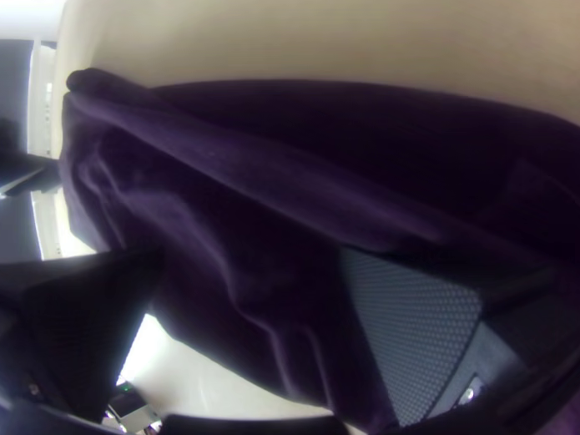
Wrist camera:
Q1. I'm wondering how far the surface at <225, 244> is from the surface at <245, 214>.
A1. Around 1.6 centimetres

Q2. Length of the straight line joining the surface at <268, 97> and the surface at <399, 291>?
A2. Around 10.1 centimetres

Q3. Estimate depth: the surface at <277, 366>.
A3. Around 12.9 centimetres

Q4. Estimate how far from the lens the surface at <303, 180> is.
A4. Around 9.9 centimetres

